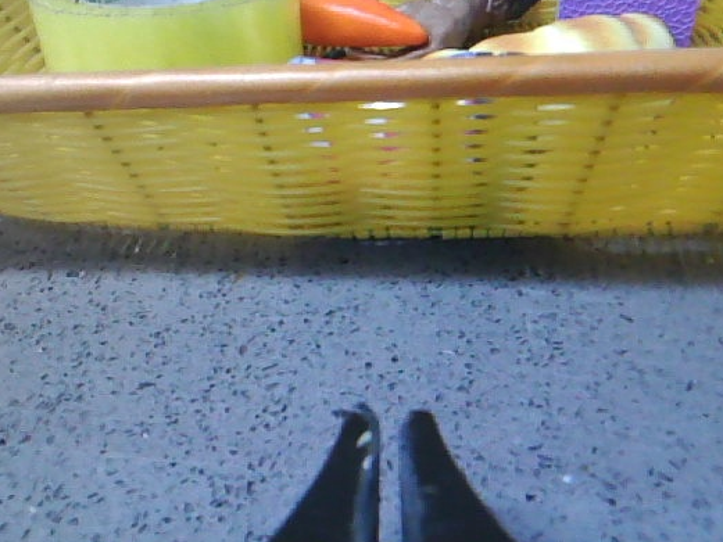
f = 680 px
Does the yellow basket near column 390, row 151 fall at a range of less than 10 cm from the camera? Yes or no?
No.
